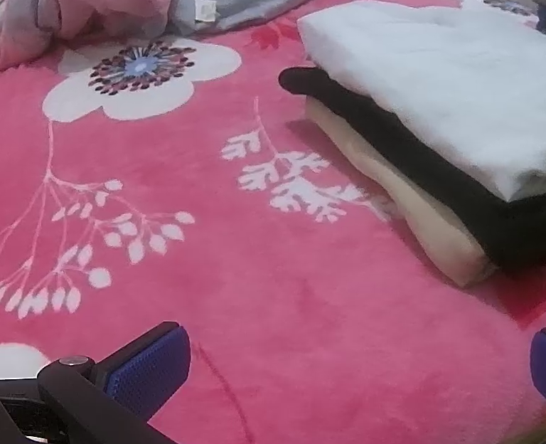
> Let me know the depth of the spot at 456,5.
About 69.2 cm.
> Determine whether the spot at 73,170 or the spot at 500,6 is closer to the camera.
The spot at 73,170.
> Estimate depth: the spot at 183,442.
About 23.6 cm.
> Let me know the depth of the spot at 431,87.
About 30.9 cm.
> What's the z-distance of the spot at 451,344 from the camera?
About 26.2 cm.
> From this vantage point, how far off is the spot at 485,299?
About 28.1 cm.
